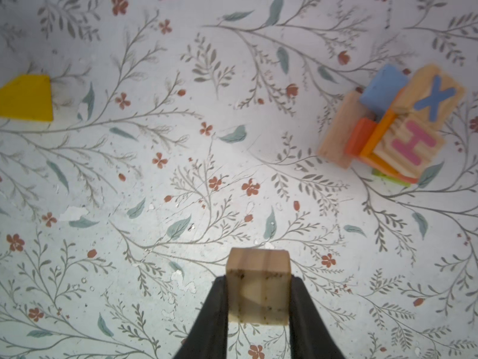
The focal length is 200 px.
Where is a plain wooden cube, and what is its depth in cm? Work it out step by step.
Location: (258, 269)
Edge pixels: (227, 284), (290, 288)
Span in the image = √((290 - 227)² + (288 - 284)²) = 63 px
True span ≈ 2.8 cm
Depth = focal length · true span / span in the image = 200 · 2.8 / 63 = 8.9 cm
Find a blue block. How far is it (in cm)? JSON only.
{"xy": [390, 80], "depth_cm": 15.6}
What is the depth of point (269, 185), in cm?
19.8
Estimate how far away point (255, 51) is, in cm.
18.5
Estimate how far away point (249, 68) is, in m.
0.186
